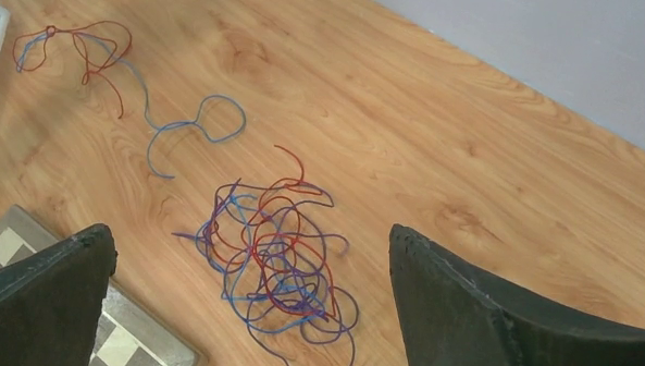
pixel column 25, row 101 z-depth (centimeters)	57.7
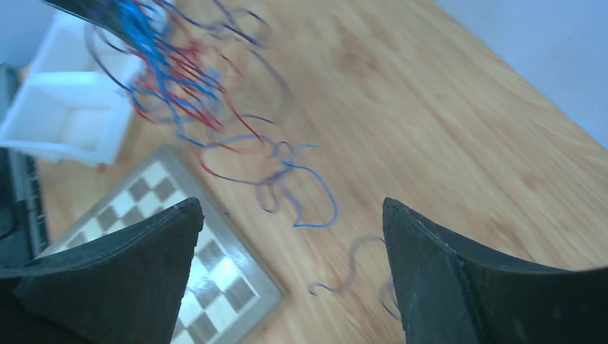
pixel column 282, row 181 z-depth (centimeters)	42.2
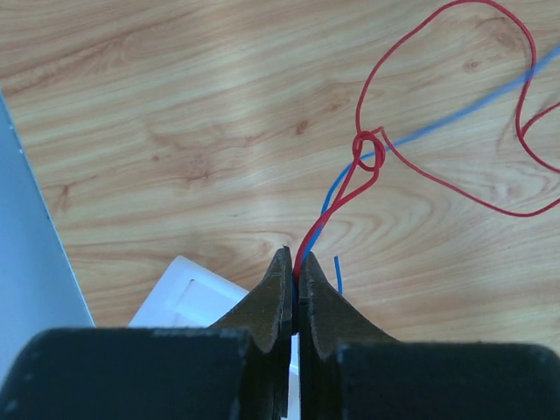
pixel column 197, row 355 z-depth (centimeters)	3.3
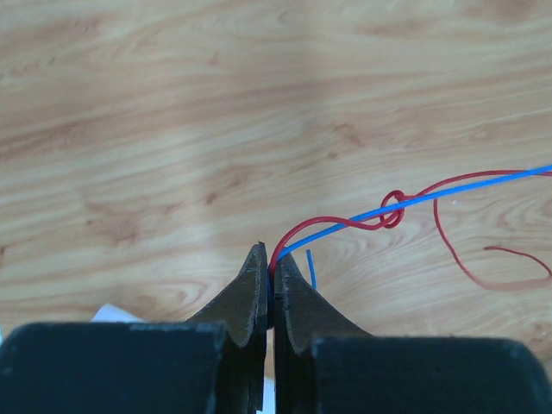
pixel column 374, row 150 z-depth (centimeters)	28.2
